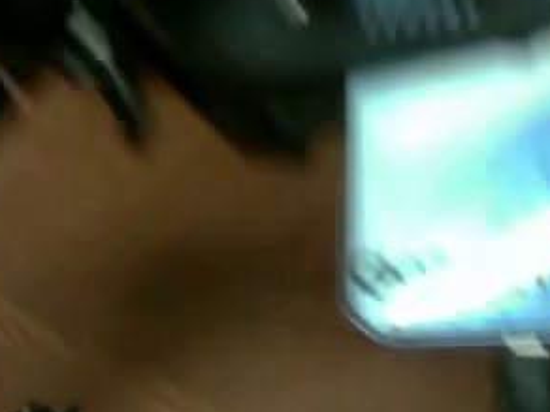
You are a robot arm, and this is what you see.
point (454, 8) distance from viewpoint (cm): 14.5
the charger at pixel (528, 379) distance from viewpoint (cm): 12.8
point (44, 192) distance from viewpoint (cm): 49.5
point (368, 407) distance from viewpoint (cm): 31.3
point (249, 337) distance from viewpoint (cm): 35.9
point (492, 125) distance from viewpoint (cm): 14.1
